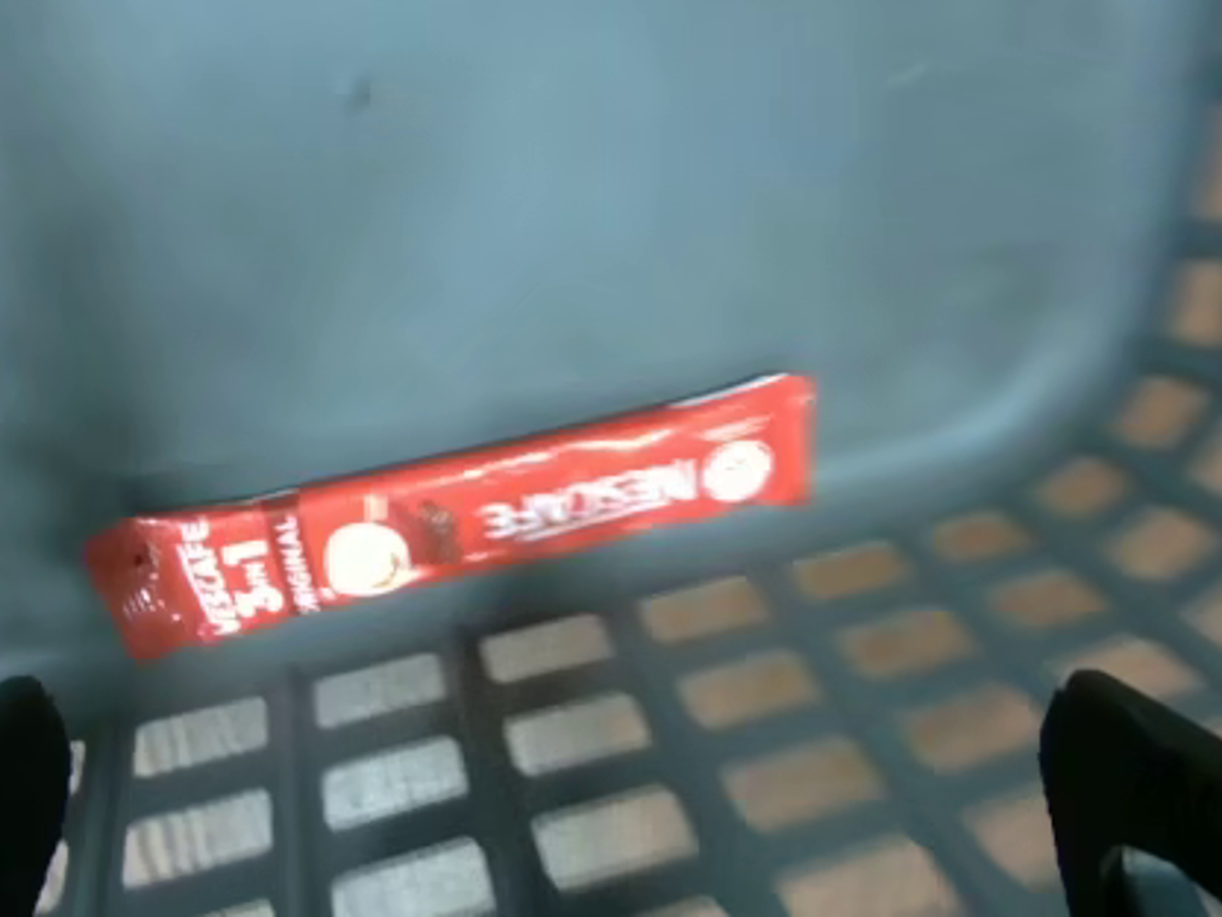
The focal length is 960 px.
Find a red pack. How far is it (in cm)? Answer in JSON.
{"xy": [215, 568], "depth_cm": 19.5}
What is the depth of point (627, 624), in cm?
20.9
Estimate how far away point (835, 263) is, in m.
0.212
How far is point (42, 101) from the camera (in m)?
0.162
